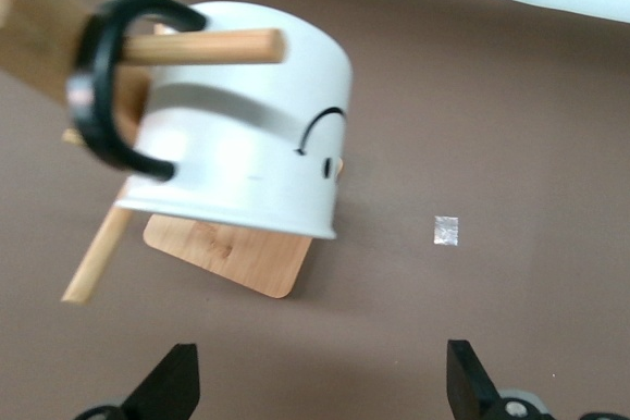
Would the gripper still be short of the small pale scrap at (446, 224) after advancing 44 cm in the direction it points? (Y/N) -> N
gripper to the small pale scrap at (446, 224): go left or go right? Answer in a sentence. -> In the photo, the small pale scrap at (446, 224) is found to the right of the gripper.
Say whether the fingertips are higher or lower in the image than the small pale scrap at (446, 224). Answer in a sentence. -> The fingertips are lower in the image.
